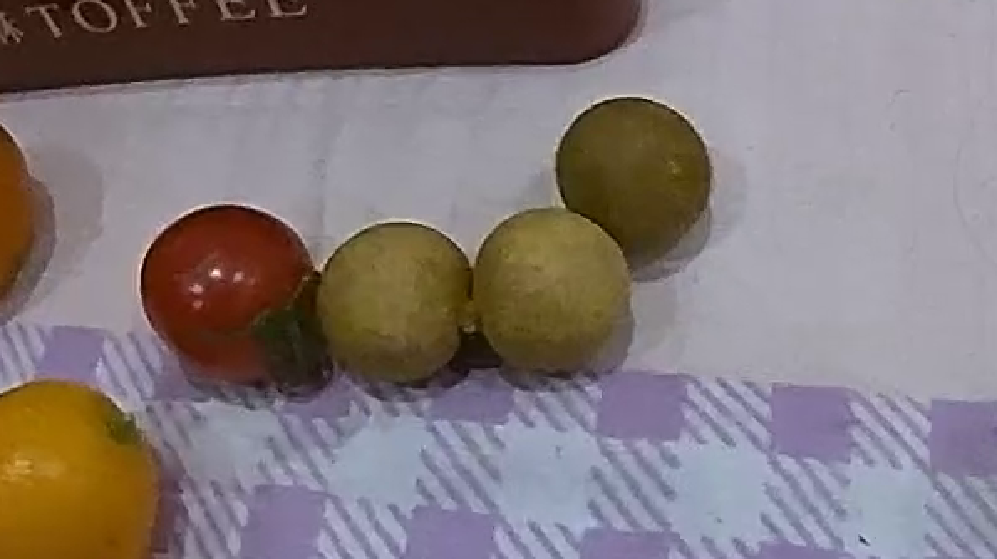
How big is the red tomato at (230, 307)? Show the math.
Physical size ≈ 2.8 cm
Edge pixels: (220, 204), (238, 383)
Size in the image = √((238 − 220)² + (383 − 204)²) = 180 px
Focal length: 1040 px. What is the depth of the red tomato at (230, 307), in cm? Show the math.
Distance = focal length × physical size / size in the image = 1040 × 2.8 / 180 = 16.2 cm
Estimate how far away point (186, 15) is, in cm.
18.3
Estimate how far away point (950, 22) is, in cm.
19.1
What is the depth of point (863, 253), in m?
0.17
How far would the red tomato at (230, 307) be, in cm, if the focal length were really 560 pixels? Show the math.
Distance = focal length × physical size / size in the image = 560 × 2.8 / 180 = 8.7 cm
